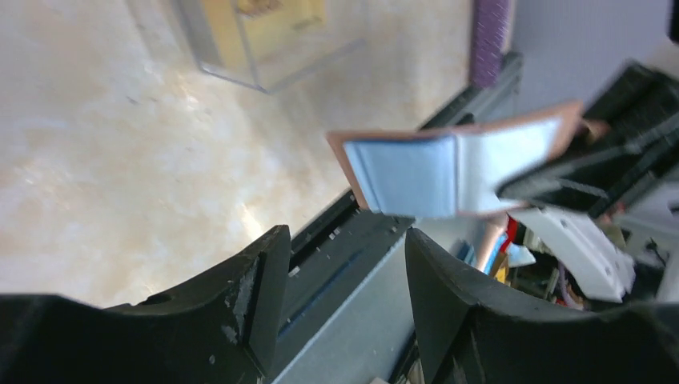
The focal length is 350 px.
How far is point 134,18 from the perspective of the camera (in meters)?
0.184

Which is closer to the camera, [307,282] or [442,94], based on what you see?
[307,282]

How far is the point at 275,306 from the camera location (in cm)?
12.1

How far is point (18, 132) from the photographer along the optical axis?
164 millimetres

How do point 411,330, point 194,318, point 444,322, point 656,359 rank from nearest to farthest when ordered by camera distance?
point 656,359
point 194,318
point 444,322
point 411,330

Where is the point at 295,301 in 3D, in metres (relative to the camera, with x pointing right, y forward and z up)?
(-0.054, 0.378, -0.119)

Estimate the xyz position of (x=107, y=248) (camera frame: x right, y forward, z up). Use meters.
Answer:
(-0.148, 0.213, -0.035)

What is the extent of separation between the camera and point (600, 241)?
46.4 cm

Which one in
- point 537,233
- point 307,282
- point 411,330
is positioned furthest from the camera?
point 411,330

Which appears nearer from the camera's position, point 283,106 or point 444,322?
point 444,322

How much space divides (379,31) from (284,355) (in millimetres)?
360

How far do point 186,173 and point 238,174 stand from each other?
4.2 centimetres

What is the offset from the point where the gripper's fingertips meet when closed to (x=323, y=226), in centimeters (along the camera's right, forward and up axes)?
(-2.4, 22.7, -1.8)

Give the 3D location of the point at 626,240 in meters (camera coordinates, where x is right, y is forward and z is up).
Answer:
(0.713, 0.867, -0.123)

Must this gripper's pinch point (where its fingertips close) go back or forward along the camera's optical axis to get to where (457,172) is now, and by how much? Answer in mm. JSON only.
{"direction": "forward", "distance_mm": 87}

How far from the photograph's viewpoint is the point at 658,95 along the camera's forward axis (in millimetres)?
220

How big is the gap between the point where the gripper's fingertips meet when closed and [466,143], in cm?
11.5

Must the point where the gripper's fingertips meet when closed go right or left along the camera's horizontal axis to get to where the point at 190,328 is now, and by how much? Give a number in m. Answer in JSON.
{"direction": "left", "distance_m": 0.025}

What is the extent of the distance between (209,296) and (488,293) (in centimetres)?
6.2

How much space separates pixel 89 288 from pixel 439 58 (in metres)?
0.421

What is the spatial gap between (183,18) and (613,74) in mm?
674

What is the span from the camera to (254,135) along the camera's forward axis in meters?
0.266

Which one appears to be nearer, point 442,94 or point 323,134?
point 323,134

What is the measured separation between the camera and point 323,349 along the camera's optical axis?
0.453 metres

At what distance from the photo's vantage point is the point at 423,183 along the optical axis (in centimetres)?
24.3

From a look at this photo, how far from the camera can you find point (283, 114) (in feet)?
0.920

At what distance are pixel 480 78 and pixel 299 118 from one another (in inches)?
13.40
